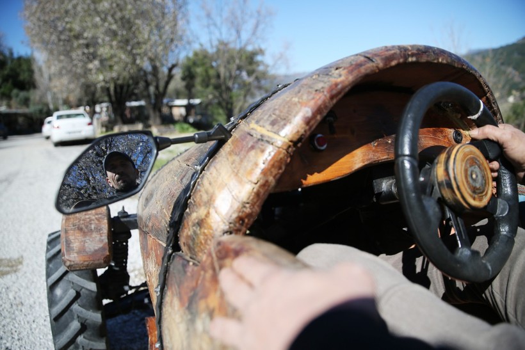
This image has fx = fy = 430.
Q1. Please tell me how long the black steering wheel located at (454, 189) is.
A1. roughly 34.6 cm

